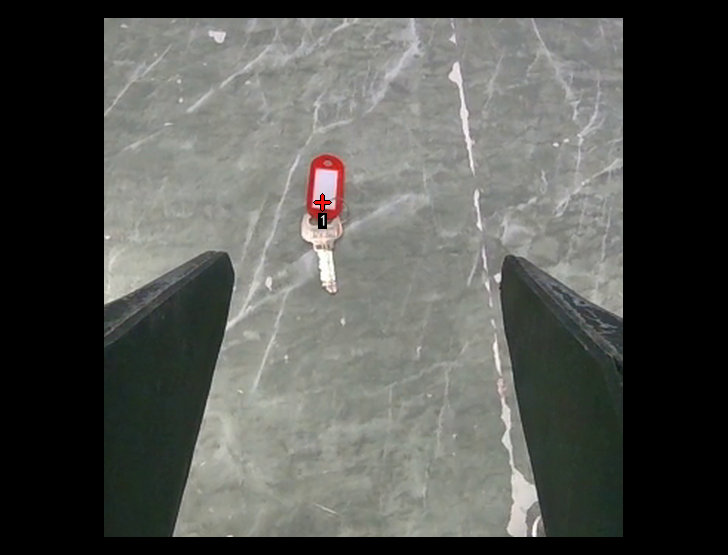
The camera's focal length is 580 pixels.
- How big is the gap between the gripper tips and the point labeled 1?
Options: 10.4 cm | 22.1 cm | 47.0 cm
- 22.1 cm
